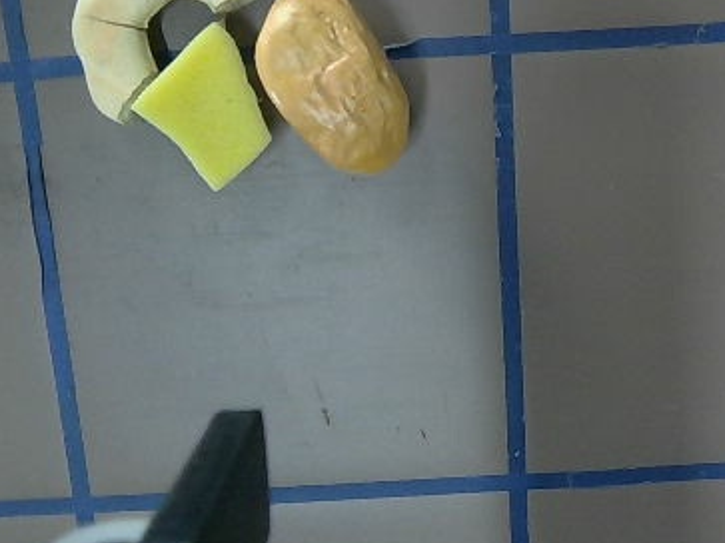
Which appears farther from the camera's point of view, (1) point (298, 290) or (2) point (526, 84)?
(1) point (298, 290)

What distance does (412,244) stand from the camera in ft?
1.55

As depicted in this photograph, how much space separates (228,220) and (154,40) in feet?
0.31

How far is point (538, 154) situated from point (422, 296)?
0.307 ft

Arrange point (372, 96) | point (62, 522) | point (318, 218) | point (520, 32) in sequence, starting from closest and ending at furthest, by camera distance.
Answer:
point (372, 96)
point (520, 32)
point (318, 218)
point (62, 522)

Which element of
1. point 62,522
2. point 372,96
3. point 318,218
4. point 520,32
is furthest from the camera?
point 62,522

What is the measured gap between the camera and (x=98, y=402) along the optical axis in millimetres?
503

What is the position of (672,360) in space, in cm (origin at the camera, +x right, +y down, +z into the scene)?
(16.0, 4.7, 46.8)

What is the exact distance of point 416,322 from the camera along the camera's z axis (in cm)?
47.8

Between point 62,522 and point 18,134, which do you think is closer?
point 18,134

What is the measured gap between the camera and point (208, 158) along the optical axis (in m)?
0.44

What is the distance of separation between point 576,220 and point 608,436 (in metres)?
0.12

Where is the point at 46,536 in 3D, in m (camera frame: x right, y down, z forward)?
(-0.165, 0.139, 0.518)

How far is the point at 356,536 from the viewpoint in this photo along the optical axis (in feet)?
1.65

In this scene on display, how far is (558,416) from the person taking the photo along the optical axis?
479mm

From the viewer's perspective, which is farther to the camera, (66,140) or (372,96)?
(66,140)

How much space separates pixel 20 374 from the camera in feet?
1.65

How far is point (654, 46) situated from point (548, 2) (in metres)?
0.06

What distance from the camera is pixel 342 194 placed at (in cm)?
47.1

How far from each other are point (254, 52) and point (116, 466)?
22.7cm

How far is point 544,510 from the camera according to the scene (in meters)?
0.49

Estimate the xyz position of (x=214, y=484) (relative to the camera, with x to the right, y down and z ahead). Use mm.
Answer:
(-19, 27, 123)

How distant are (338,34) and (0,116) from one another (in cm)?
18.5
